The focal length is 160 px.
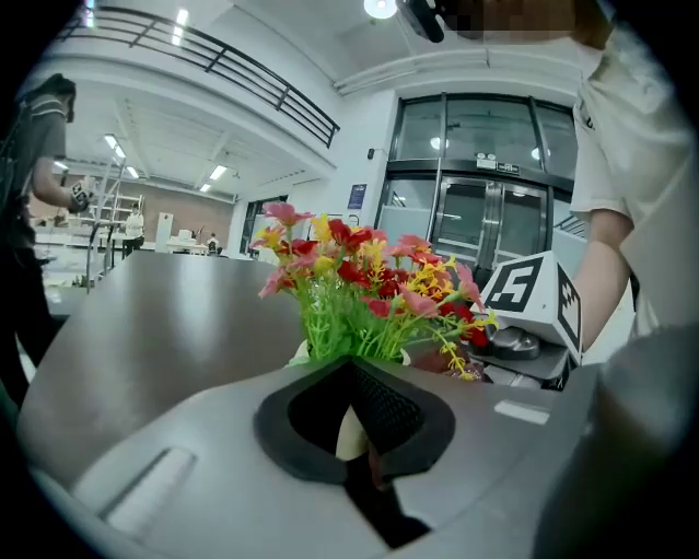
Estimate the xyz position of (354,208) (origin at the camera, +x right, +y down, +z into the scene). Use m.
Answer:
(0.094, -1.231, 2.717)

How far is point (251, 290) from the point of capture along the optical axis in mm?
483

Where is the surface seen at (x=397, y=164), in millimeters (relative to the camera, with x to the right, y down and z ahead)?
(863, -2061, 2545)

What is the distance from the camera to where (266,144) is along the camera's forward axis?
2.006 m

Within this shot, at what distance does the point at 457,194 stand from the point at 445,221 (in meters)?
0.487

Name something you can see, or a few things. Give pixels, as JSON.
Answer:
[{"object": "long dark counter", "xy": [143, 327]}, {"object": "black railing", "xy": [236, 68]}]

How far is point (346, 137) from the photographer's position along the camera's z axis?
283.0 centimetres

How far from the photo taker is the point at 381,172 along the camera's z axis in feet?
8.517

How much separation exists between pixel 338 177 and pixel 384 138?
1.137m

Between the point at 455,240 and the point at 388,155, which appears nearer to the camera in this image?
the point at 455,240

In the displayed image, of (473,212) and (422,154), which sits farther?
(422,154)

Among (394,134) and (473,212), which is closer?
(473,212)

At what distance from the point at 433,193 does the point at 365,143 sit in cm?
162.5

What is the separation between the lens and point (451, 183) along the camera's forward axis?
2.122m

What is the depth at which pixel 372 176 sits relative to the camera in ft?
8.342

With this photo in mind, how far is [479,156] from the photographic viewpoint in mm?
1736

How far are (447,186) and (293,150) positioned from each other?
2566mm

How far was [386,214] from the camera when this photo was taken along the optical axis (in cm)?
281.0
